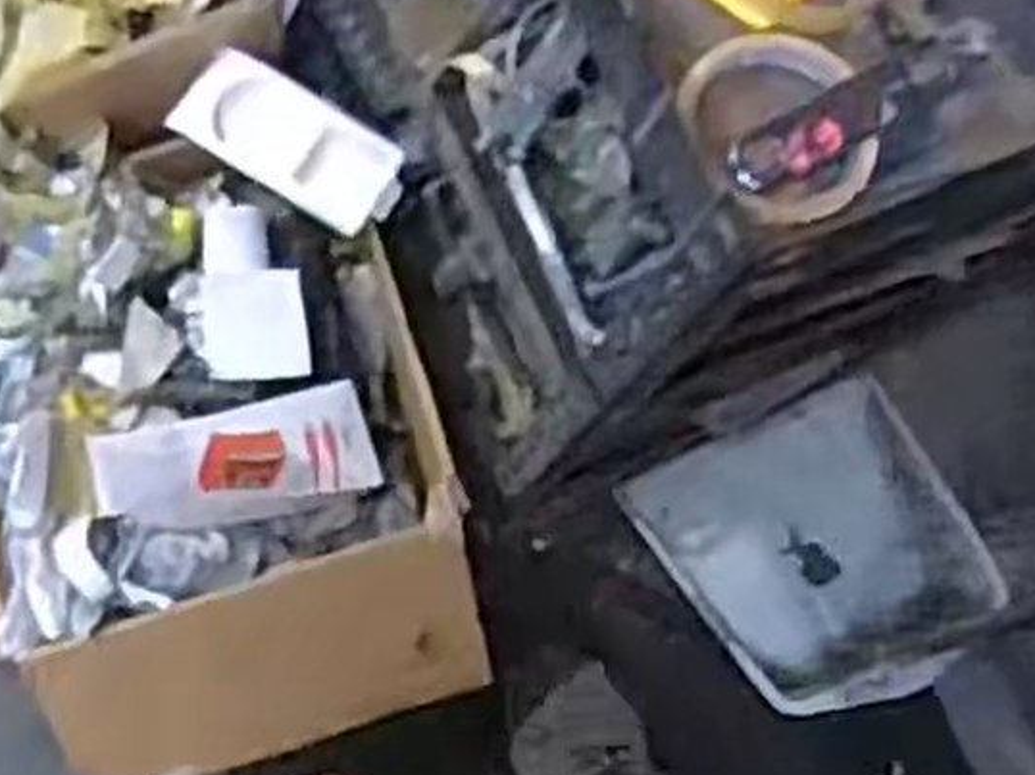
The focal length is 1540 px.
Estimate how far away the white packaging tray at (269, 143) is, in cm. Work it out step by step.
Edge pixels: (193, 82), (394, 206)
Real size ≈ 17.8 cm
Size in pixels = √((394 - 193)² + (206 - 82)²) = 236 px
Distance from the camera = focal length × real size / size in pixels = 1540 × 17.8 / 236 = 116.2 cm
